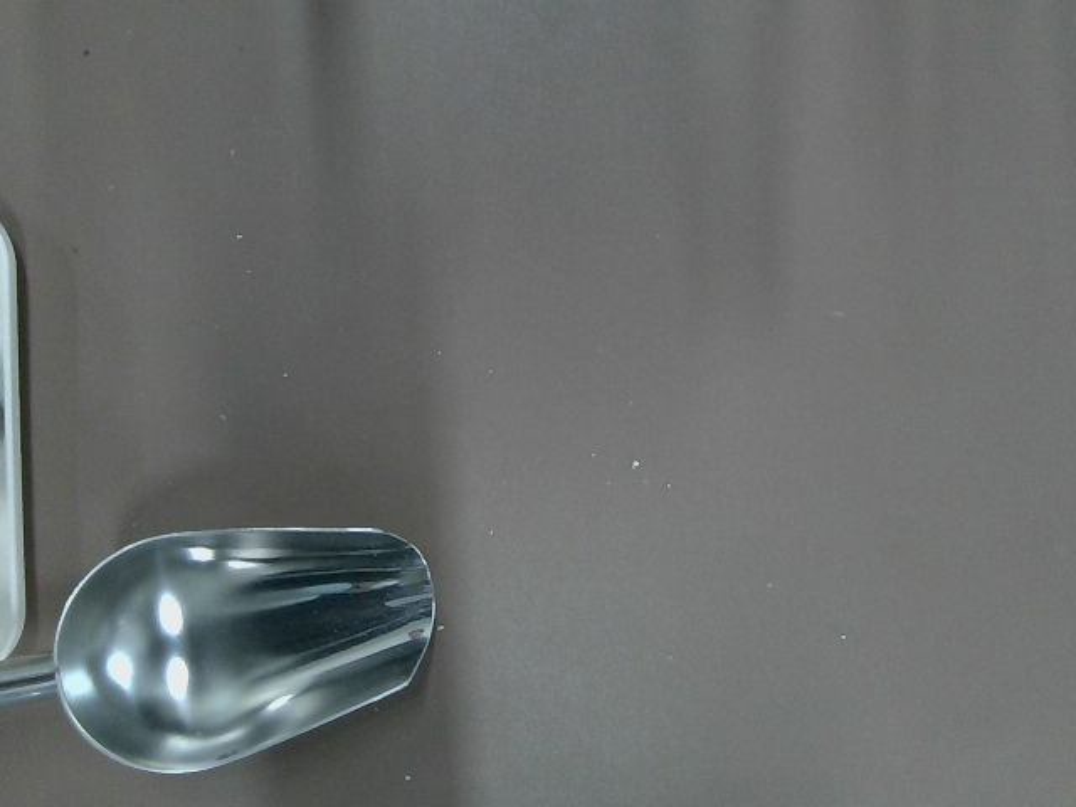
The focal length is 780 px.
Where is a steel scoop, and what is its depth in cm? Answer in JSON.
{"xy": [253, 648], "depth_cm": 33.7}
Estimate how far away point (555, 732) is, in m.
0.352
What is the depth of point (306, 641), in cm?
34.0
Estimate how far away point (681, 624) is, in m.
0.348
